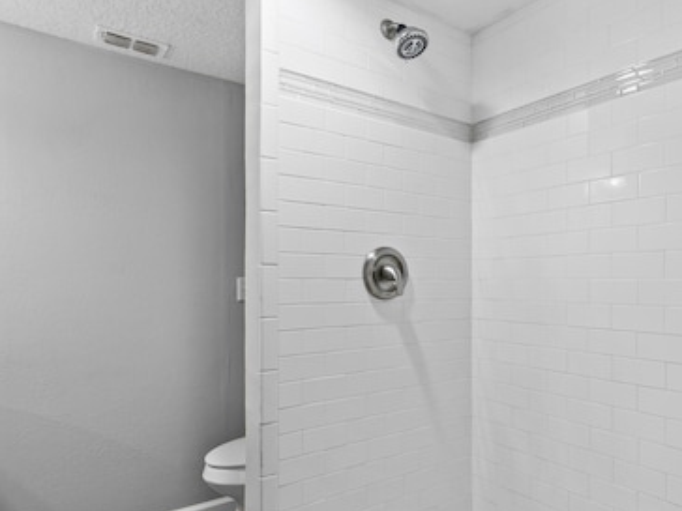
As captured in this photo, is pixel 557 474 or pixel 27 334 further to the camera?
pixel 27 334

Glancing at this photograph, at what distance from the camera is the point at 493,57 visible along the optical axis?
6.81 feet

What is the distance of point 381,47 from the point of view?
1935 mm

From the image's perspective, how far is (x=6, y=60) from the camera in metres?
2.27

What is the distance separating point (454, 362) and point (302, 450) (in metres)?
0.71

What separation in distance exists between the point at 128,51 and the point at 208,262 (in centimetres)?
101

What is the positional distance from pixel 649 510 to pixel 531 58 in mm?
1604

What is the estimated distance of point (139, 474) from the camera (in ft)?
8.02

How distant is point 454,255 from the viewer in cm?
207

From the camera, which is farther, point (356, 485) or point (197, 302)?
point (197, 302)

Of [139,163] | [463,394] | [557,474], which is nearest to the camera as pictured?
[557,474]

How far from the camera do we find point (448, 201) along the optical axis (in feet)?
6.78

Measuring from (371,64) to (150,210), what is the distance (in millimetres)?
1275

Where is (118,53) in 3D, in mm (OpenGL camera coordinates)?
(-975, 903, -2493)

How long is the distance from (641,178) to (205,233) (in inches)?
78.0

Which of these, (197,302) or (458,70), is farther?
(197,302)

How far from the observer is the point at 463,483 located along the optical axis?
6.72 ft

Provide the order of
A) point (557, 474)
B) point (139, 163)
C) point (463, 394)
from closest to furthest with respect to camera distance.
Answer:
1. point (557, 474)
2. point (463, 394)
3. point (139, 163)

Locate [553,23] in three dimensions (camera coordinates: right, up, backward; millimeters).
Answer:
(782, 846, -1829)

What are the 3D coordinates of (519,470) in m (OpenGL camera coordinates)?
(0.68, -0.82, -1.86)

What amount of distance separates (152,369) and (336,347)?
1.14 meters

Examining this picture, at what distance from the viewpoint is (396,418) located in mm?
1884

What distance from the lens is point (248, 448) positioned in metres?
1.70
